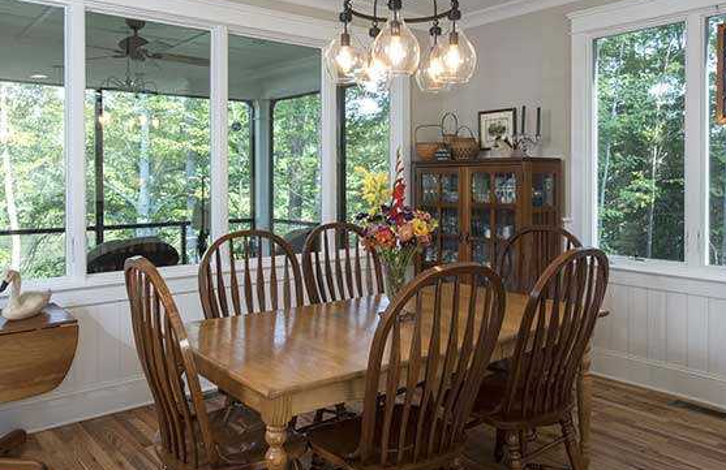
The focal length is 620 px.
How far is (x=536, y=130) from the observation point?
4448 mm

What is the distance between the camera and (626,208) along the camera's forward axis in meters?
4.05

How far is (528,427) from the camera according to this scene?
91.2 inches

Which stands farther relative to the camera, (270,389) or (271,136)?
(271,136)

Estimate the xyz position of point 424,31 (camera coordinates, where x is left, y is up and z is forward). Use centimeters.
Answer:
(-51, 168, 506)

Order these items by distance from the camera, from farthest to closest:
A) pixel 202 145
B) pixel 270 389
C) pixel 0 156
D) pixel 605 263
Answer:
1. pixel 202 145
2. pixel 0 156
3. pixel 605 263
4. pixel 270 389

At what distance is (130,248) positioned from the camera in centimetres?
373

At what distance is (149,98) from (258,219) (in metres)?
1.07

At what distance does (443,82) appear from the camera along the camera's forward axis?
2.67 m

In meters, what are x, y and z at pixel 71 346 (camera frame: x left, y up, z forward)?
(1.36, -0.52, 2.95)

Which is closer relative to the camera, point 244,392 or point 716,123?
point 244,392

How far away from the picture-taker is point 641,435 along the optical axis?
3.17 m

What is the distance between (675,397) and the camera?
372cm

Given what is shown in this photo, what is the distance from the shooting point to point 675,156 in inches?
149

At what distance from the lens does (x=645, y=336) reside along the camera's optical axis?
3918 mm

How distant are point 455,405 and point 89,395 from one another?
2.40 m

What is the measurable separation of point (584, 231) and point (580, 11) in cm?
150

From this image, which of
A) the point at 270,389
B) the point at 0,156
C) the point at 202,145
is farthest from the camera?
the point at 202,145

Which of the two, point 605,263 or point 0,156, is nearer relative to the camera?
point 605,263

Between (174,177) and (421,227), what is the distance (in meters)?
1.97

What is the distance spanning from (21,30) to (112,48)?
466 millimetres

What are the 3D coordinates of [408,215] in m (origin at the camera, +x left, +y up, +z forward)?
(-0.19, 0.08, 2.54)

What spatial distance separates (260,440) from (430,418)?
0.58m
